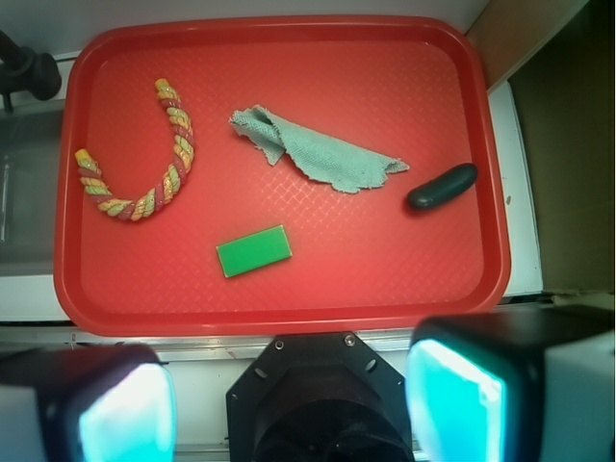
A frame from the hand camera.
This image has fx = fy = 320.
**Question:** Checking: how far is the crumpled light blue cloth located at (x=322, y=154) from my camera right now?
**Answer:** 29.0 cm from the camera.

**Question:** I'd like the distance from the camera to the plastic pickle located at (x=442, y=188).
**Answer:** 28.6 cm from the camera.

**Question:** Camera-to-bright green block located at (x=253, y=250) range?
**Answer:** Approximately 28.0 cm.

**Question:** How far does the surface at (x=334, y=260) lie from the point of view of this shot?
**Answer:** Close to 29.1 cm.

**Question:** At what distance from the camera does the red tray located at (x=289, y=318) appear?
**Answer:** Roughly 27.7 cm from the viewpoint.

